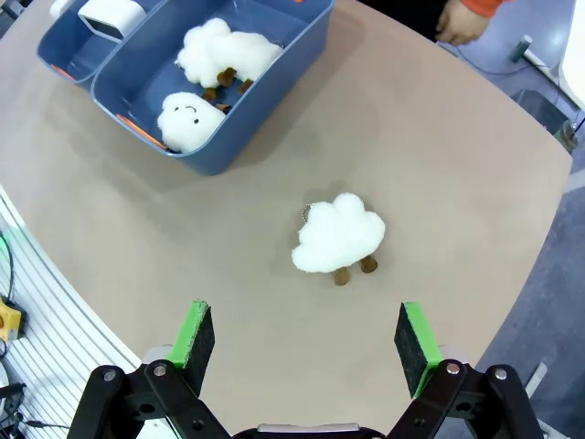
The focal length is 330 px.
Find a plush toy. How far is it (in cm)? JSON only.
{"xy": [340, 235], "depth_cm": 34.5}
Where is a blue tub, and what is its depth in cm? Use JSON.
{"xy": [139, 75], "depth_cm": 39.9}
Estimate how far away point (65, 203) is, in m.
0.414
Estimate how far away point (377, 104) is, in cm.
40.1
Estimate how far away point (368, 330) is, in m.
0.364
